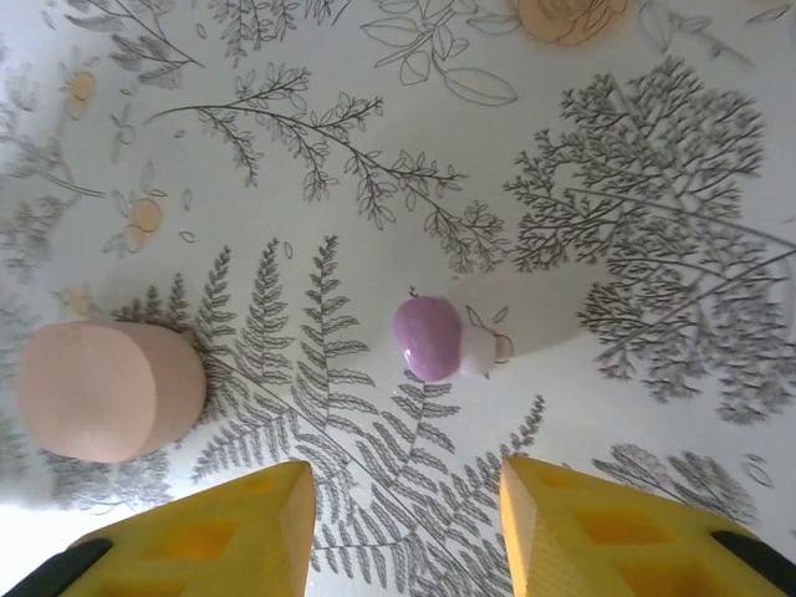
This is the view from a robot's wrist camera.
From the image, estimate how long the pale pink egg-shaped pebble really is. Roughly is fine. -> Estimated 0.06 meters.
need width of the pale pink egg-shaped pebble
Roughly is fine. -> It's about 0.04 meters across.
Tell me the distance from the camera to the small purple bean-shaped earbud. Roughly is fine. -> 0.12 meters, roughly.
what is distance of the pale pink egg-shaped pebble to the camera
Roughly is fine. -> The depth is 0.14 meters.
